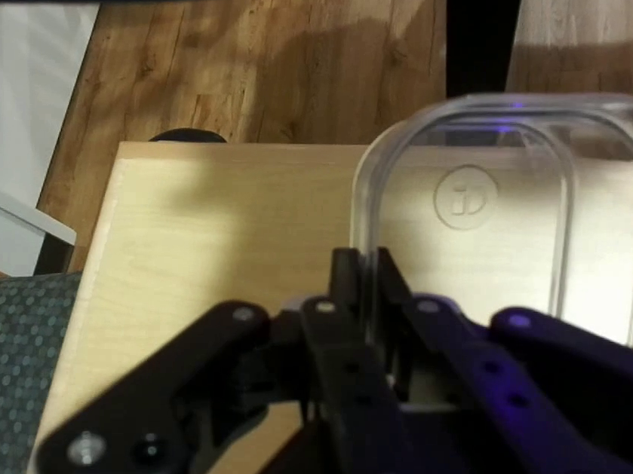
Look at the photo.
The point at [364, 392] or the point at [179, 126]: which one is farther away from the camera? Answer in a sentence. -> The point at [179, 126], it's more distant.
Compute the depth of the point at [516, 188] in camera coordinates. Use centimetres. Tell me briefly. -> Depth: 19.2 cm.
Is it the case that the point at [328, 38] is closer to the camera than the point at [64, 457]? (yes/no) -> no
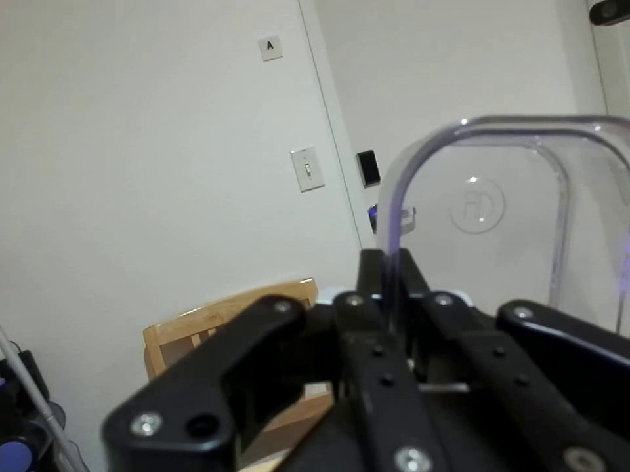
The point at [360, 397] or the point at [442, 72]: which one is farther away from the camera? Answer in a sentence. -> The point at [442, 72], it's more distant.
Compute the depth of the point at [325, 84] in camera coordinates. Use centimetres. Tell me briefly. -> Depth: 133.3 cm.
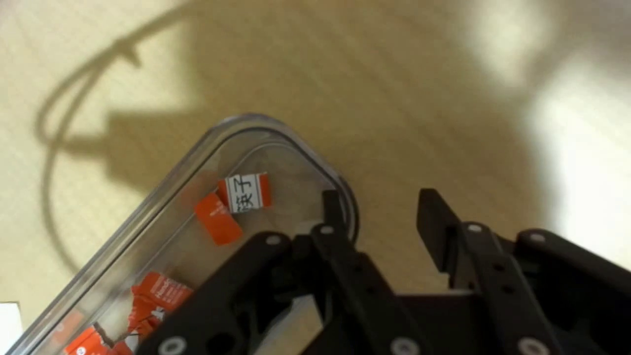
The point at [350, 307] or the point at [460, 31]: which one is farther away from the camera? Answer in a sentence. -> The point at [460, 31], it's more distant.
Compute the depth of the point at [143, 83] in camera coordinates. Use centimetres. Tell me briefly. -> Depth: 21.6 cm.
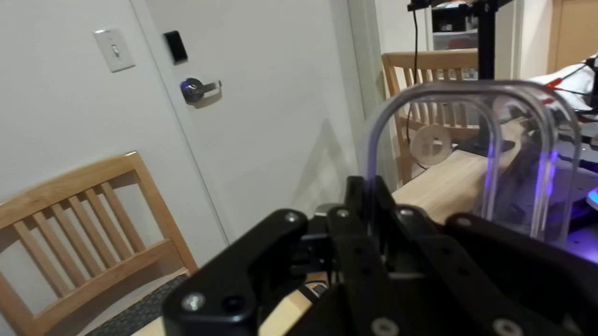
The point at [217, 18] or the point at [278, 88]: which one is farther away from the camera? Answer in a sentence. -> The point at [278, 88], it's more distant.
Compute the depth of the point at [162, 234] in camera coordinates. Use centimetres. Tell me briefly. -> Depth: 121.1 cm.
